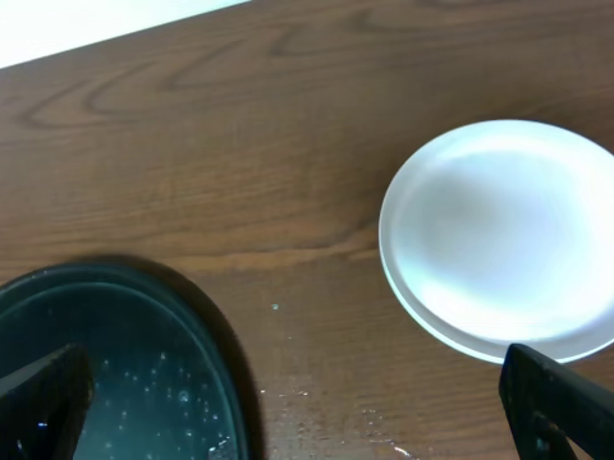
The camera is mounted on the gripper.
Q1. Side of the plates @ <523, 237> with respect to the end effector: left or right?
A. left
B. right
A1. B

Q2. Estimate how much forward motion is left before the fingertips draw even with the black tray @ <114, 276>.
A. 166 mm
B. 254 mm
C. 109 mm
D. 71 mm
A2. B

Q3. Find the left/right offset of the black tray @ <114, 276> relative to the tips of the gripper.
A. 162 mm to the right
B. 162 mm to the left
A3. B

